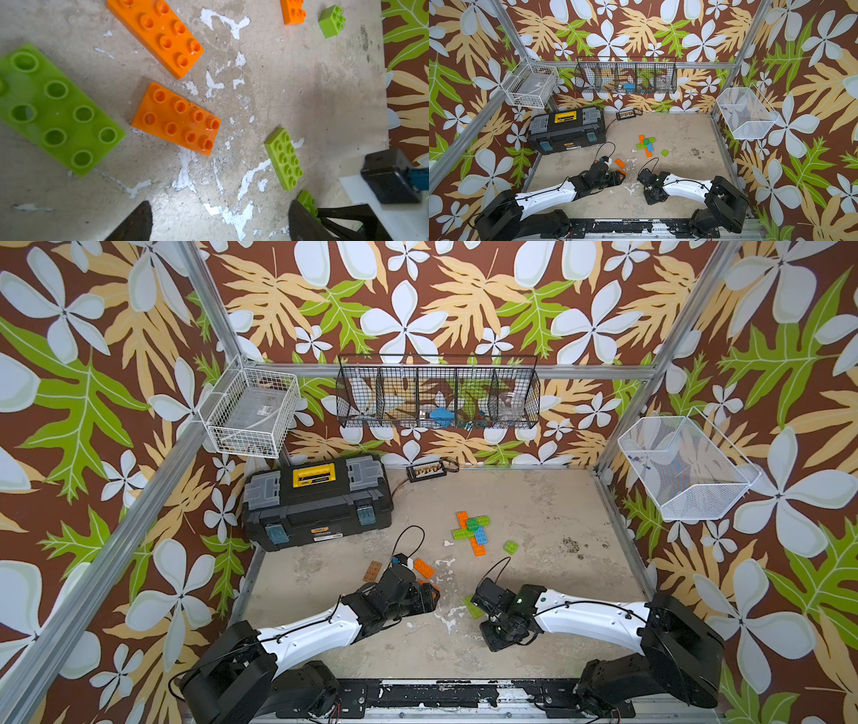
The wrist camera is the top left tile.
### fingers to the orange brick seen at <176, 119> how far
Estimated at 6.6 cm.

